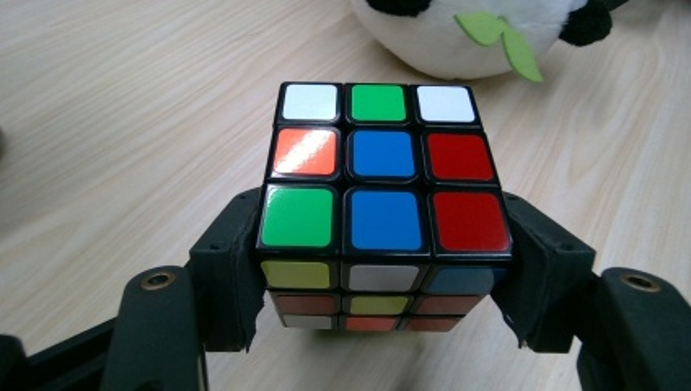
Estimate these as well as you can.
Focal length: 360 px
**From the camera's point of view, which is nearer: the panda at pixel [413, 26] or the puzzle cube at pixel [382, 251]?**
The puzzle cube

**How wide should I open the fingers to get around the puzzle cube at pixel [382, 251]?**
5.1cm

